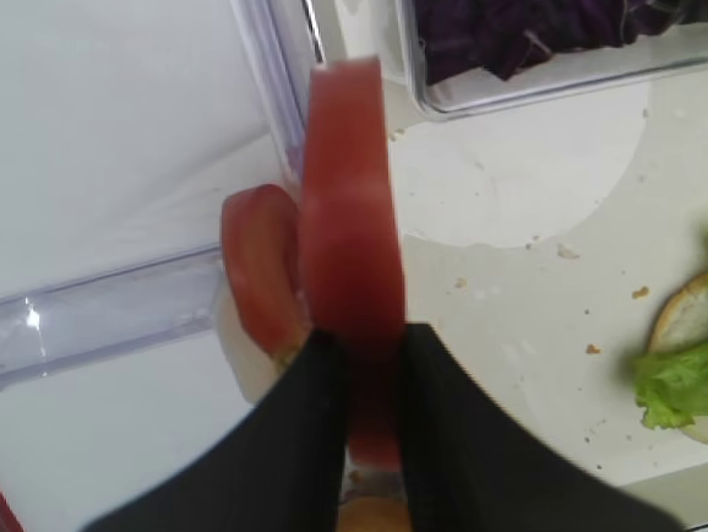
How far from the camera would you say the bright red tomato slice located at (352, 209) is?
97 mm

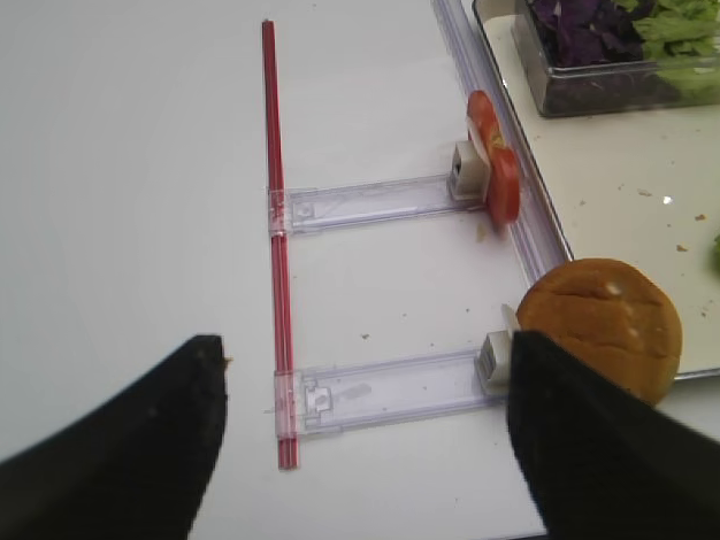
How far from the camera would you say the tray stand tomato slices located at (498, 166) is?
346 mm

